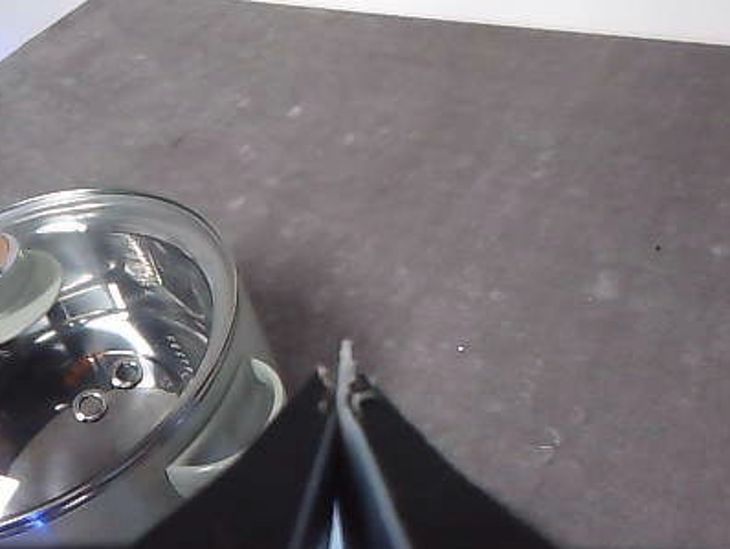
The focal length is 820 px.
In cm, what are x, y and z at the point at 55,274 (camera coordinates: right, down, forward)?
(-15.4, 0.0, 40.8)

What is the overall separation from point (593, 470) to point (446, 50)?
0.490 meters

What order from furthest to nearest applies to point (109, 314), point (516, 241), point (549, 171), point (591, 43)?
point (591, 43) → point (549, 171) → point (516, 241) → point (109, 314)

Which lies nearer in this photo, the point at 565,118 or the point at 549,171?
the point at 549,171

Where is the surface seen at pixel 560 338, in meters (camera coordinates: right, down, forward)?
(0.129, 0.042, 0.553)

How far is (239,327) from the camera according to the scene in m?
0.423

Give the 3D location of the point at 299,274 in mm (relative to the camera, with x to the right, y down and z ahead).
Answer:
(-50, 0, 633)

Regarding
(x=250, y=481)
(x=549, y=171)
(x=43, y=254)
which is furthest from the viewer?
(x=549, y=171)

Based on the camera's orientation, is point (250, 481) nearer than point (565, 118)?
Yes

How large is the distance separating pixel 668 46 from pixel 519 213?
26.9 centimetres

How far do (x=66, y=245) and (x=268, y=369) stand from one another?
0.566ft

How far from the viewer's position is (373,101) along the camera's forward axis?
30.94 inches

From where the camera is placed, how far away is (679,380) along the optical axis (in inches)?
20.31

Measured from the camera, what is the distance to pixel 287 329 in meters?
0.594

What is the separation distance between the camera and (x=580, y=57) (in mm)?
785

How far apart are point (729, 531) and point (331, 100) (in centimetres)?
51.6

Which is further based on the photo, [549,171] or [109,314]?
[549,171]

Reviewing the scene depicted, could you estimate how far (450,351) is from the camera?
55.9cm

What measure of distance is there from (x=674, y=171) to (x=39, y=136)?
60.3cm

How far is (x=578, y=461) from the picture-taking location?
489 millimetres

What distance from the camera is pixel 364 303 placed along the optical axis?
0.601 metres

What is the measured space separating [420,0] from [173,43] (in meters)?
0.287

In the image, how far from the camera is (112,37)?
96.9 cm
